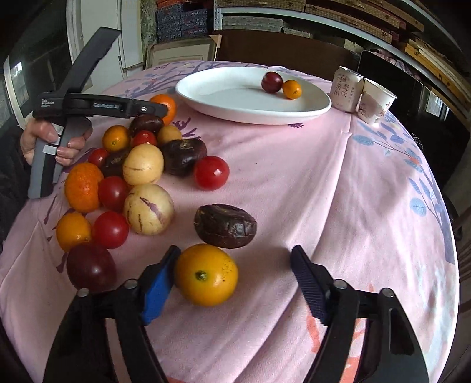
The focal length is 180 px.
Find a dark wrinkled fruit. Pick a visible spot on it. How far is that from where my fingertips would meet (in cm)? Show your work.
Where the fingertips would meet: at (238, 250), depth ≈ 12.9 cm
Dark wrinkled fruit: at (225, 225), depth ≈ 10.1 cm
Ahead = object depth − fingertip depth = 10.1 − 12.9 = -2.8 cm
Right of the fingertips ≈ -0.7 cm
Down from the fingertips ≈ -2.3 cm
Total distance = √(ahead² + right² + down²) = √((-2.8)² + (-0.7)² + (-2.3)²) = 3.7 cm
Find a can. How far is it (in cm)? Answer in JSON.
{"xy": [346, 88], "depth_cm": 24.9}
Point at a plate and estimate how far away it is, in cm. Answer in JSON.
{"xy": [235, 100], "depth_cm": 25.9}
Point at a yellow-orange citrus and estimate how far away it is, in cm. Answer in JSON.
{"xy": [206, 274], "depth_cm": 8.0}
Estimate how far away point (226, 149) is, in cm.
18.9
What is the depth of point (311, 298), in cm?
7.9
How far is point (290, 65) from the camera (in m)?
0.814
